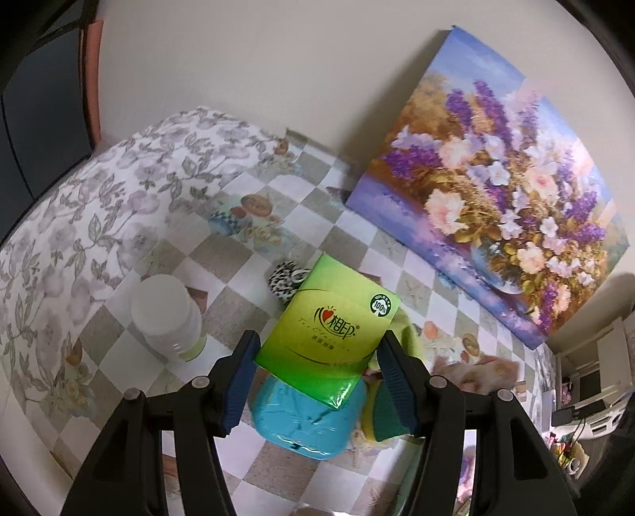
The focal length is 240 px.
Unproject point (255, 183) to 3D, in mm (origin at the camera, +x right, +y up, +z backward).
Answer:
(-104, 153, -387)

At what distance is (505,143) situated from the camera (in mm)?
259

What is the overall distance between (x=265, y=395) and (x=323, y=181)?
0.391m

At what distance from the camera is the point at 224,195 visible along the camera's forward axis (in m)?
0.354

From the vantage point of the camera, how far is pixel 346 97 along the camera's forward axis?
38.2cm

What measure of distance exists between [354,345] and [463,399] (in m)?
0.056

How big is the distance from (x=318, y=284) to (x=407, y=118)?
341mm

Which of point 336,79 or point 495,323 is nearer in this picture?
point 336,79

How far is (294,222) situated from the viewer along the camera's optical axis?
370 mm

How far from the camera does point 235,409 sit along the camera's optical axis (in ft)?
0.249

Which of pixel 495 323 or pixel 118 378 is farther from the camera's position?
pixel 495 323

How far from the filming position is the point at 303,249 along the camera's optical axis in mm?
349

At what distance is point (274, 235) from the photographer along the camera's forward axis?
346mm

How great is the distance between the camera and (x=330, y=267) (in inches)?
4.68

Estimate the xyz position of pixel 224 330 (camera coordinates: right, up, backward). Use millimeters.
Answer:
(-104, -65, -259)

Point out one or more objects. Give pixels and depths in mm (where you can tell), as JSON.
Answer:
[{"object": "flower painting", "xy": [495, 190], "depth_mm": 306}, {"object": "floral cloth", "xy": [79, 206]}, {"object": "green tissue pack", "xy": [329, 329], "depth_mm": 109}, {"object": "blue cloth", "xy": [305, 425], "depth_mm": 158}, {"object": "white plastic bottle", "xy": [166, 317], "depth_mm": 152}]

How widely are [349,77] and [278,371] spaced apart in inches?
19.15

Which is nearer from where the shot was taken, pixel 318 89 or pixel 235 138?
pixel 318 89
